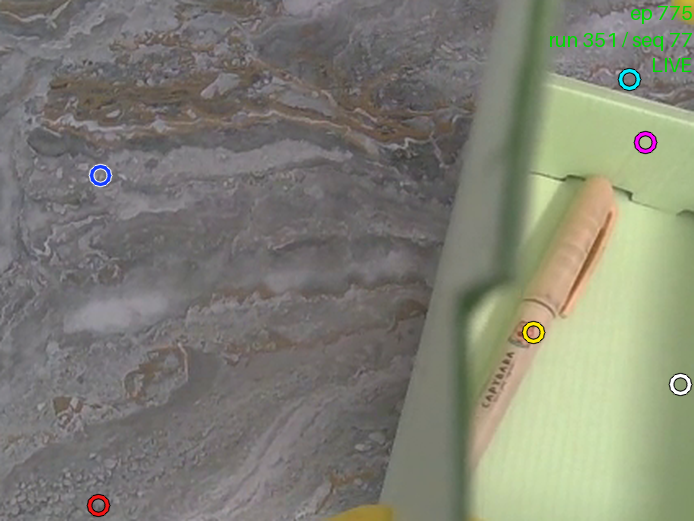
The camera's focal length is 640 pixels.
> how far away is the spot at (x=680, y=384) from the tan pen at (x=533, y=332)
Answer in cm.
5.8 centimeters
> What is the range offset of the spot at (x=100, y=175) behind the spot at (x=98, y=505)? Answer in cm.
4.3 centimeters
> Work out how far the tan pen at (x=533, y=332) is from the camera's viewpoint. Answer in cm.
20.1 centimeters
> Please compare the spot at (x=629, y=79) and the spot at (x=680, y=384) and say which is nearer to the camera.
the spot at (x=680, y=384)
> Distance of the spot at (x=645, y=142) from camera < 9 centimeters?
no
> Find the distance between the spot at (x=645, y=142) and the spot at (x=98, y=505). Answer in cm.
20.9 centimeters
